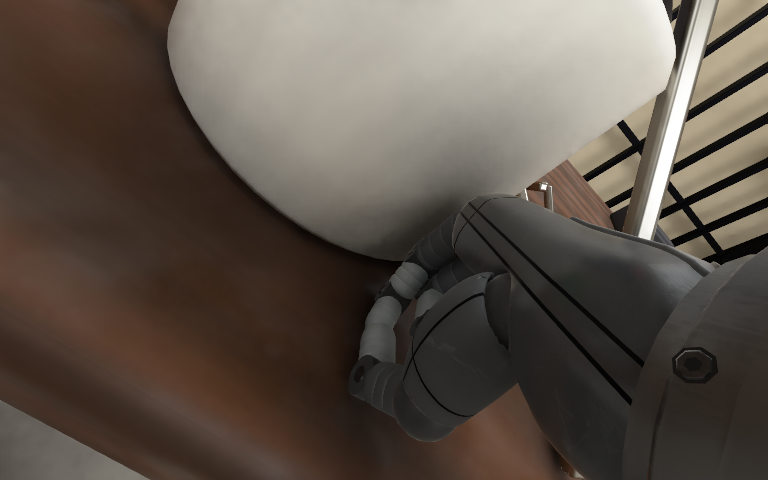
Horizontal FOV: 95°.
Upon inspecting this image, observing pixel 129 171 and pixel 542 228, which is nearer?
pixel 542 228

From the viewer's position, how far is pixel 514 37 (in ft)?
0.299

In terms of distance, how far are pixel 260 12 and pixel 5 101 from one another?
76 mm

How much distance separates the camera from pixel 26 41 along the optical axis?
0.367 feet

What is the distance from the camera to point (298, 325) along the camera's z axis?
0.408 feet

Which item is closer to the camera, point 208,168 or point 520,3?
point 520,3

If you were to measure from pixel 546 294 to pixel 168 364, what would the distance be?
94 mm

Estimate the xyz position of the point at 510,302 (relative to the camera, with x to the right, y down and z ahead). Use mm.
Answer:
(25, 12, 70)

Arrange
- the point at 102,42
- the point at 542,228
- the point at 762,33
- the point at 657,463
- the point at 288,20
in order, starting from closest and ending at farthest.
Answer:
the point at 657,463, the point at 542,228, the point at 288,20, the point at 102,42, the point at 762,33

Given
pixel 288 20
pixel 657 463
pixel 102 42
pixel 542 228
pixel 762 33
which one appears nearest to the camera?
pixel 657 463

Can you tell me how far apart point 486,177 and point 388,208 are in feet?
0.125

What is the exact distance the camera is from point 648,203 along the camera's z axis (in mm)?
146

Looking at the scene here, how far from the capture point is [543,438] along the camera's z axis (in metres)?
0.186

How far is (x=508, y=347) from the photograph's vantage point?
2.80 inches

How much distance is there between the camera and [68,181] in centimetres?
9.9

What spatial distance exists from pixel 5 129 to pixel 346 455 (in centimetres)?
13.5

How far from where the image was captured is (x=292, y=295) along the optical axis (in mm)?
129

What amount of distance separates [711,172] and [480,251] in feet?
7.306

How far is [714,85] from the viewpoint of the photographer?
1.480m

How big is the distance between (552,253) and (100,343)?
4.20 inches

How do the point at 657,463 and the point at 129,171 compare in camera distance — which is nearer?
the point at 657,463

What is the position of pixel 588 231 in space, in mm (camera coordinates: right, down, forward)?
(43, -2, 75)

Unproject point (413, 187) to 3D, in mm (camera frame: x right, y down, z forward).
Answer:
(11, -19, 128)
